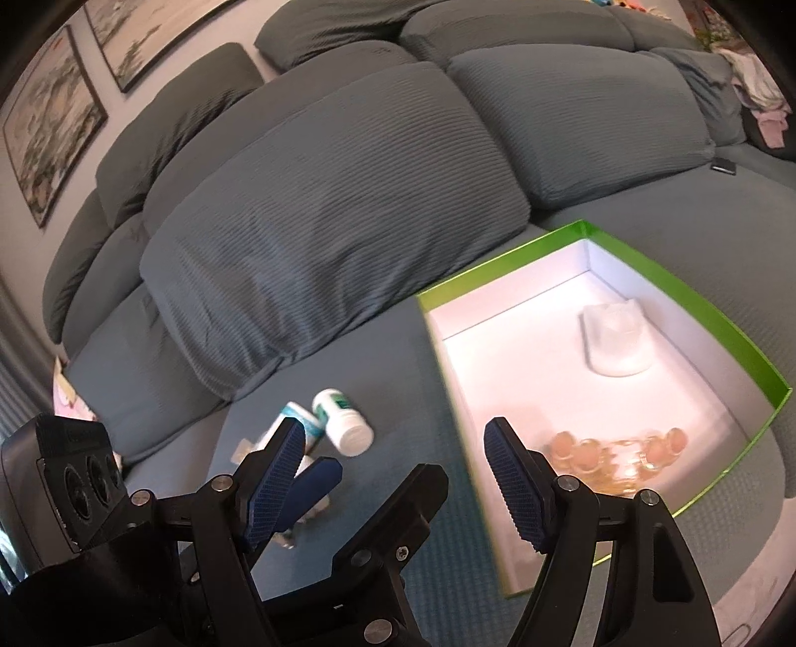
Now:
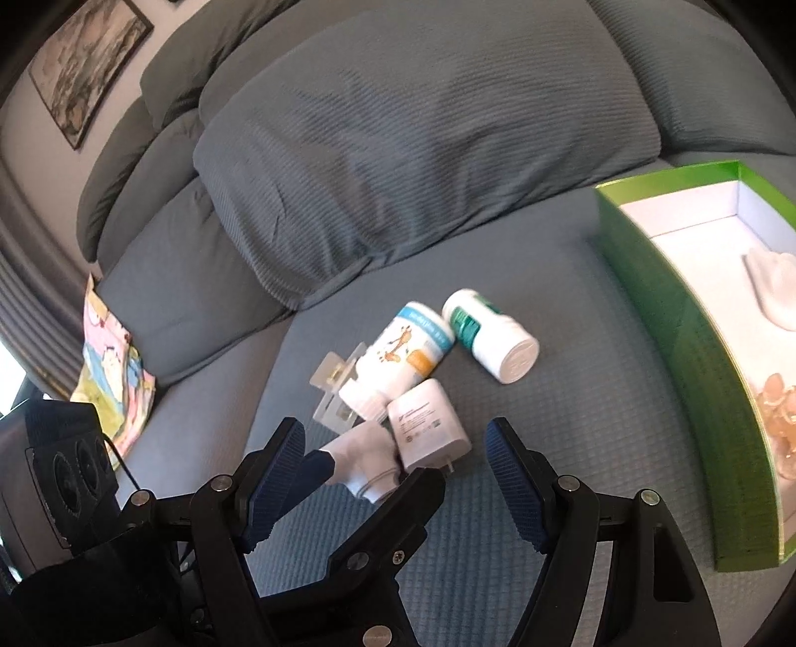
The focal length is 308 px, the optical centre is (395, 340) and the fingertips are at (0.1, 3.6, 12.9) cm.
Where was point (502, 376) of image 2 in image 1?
[345, 452]
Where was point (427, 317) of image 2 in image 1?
[298, 413]
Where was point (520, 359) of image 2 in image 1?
[355, 439]
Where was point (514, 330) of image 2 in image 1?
[348, 420]
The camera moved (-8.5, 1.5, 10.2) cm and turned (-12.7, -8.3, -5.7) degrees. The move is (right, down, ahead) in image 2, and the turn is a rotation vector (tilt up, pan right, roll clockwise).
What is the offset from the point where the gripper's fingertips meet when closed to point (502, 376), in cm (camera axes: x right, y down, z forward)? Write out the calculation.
Same point in image 1: (345, 452)
Lens distortion: too large to triangulate
Depth by eye ≈ 19.6 cm
Right of the camera ≈ 7.2 cm
Down from the camera ≈ 2.4 cm
From the fingertips = (right, down, depth) − fingertips = (7.2, 2.4, 19.6) − (0.1, 3.6, 12.9) = (7.1, -1.2, 6.7) cm
Between the fingers? no
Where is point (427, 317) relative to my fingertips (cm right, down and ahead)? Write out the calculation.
Same point in image 1: (298, 413)
Lens distortion: too large to triangulate
Depth by eye ≈ 23.2 cm
Right of the camera = (x − centre x) × depth ÷ focal length = (427 − 395) × 23.2 ÷ 308 = 2.4 cm
Down from the camera = (y − centre y) × depth ÷ focal length = (317 − 340) × 23.2 ÷ 308 = -1.7 cm
From the fingertips = (right, down, depth) − fingertips = (2.4, -1.7, 23.2) − (0.1, 3.6, 12.9) = (2.3, -5.3, 10.3) cm
Between the fingers? no
